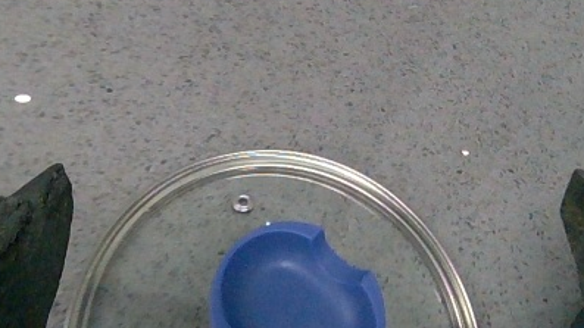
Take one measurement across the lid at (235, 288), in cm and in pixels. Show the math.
Physical size: about 16.4 cm
Edges: (81, 288), (462, 288)
Size in the image = 462 - 81 = 381 px
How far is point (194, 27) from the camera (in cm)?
33.6
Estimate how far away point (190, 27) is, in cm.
33.6
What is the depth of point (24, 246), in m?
0.08
